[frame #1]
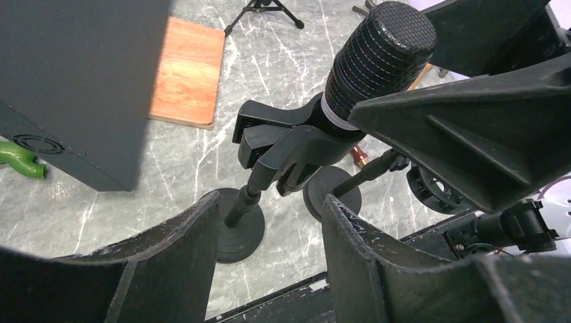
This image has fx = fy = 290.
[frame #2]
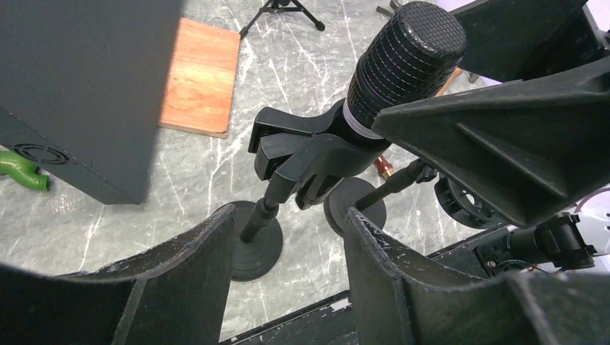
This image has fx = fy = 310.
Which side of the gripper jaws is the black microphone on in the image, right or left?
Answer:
right
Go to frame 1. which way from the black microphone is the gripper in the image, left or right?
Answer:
left
